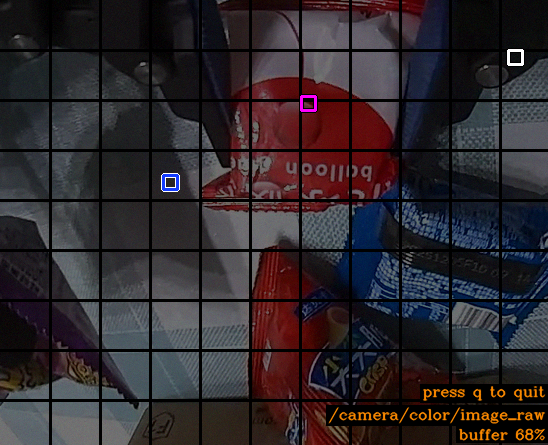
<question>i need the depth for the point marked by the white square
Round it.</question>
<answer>7cm</answer>
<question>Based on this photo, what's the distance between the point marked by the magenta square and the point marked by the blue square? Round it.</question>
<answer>8cm</answer>
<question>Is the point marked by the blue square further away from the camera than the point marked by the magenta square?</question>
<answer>yes</answer>
